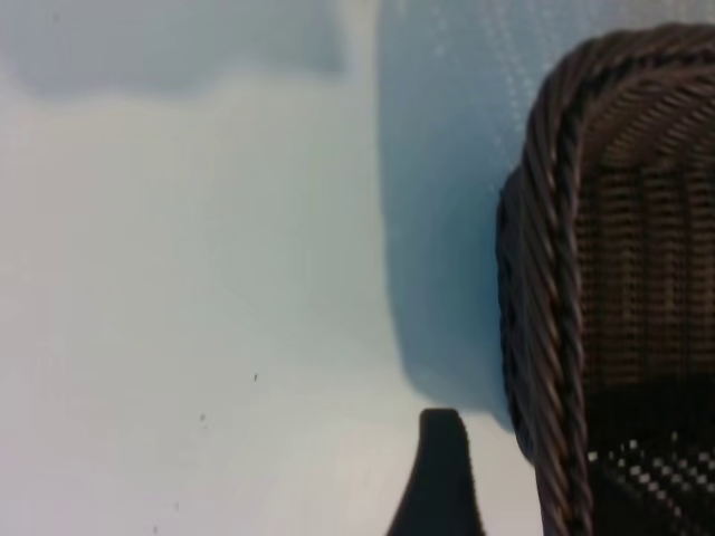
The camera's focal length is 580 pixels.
range the surface at column 285, row 469 to the surface at column 661, row 495 = 176 millimetres.
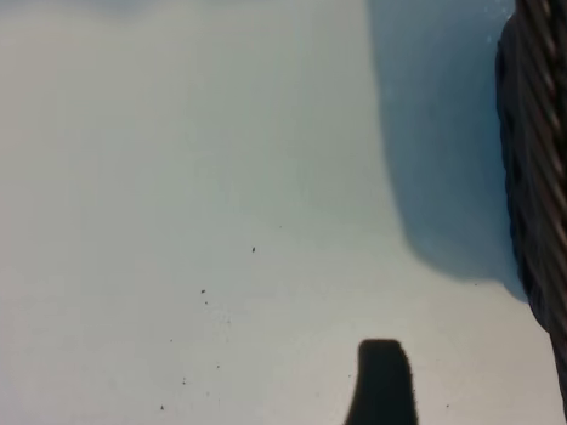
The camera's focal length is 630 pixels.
range the surface at column 508, row 141 to the surface at column 120, row 205 = 170 millimetres.
